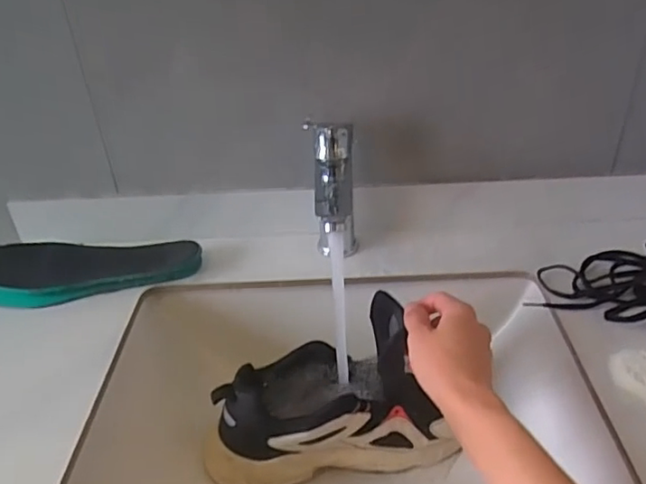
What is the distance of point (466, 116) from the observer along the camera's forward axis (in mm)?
694

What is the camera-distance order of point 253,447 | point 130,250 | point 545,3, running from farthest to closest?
point 130,250
point 545,3
point 253,447

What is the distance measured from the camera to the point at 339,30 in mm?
702

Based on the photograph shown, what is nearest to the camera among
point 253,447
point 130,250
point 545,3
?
point 253,447

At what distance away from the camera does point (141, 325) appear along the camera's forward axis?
25.00 inches

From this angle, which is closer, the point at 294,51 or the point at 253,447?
the point at 253,447

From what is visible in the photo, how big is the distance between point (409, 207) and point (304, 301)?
6.88 inches

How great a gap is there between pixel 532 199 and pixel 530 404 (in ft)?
0.75

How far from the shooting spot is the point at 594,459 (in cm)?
47.7

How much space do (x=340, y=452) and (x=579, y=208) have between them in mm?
370

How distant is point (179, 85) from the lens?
0.69 meters

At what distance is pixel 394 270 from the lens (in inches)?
27.46

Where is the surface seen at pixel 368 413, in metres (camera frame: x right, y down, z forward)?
(0.043, 0.164, 0.548)

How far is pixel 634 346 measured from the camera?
1.729 feet

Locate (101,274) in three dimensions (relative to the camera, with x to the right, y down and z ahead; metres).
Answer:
(-0.251, 0.038, 0.657)

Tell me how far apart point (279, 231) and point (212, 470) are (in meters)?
0.28

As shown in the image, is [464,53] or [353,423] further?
[464,53]

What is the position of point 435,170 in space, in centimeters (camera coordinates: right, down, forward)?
(14.3, -9.1, 72.3)

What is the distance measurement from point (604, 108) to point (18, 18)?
2.563 feet

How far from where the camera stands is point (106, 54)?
2.156 feet

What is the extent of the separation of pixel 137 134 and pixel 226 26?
0.17 m

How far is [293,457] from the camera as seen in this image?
0.58m
